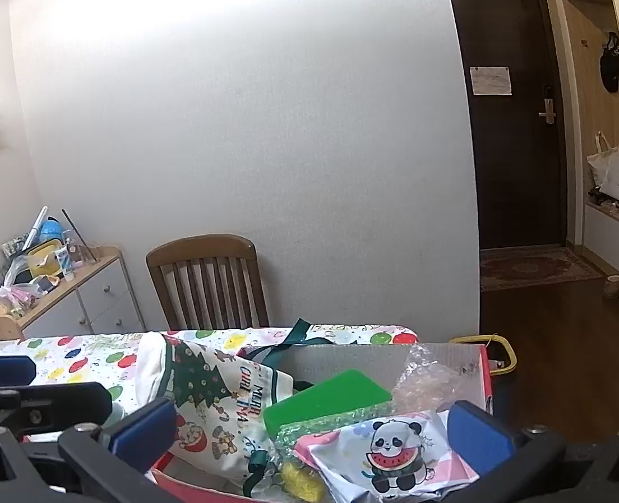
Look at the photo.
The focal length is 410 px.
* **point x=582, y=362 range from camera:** 1.5 m.
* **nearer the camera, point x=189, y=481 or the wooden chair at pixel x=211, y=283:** Point x=189, y=481.
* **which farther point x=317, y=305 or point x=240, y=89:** Point x=317, y=305.
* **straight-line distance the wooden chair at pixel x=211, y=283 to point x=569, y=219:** 2.6 m.
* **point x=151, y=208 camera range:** 1.4 m.
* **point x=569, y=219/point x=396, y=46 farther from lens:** Point x=569, y=219.
